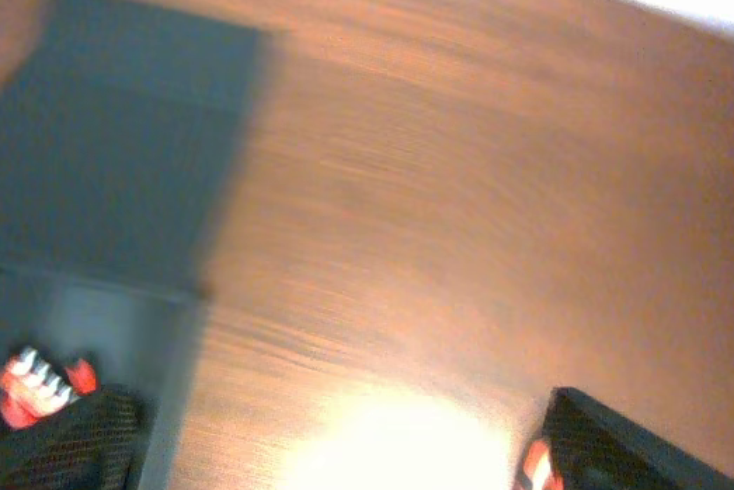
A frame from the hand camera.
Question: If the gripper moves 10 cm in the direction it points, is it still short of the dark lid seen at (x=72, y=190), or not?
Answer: Yes

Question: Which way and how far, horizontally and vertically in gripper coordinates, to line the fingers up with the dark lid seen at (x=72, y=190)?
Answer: Shift 200 mm to the left and 33 mm down.

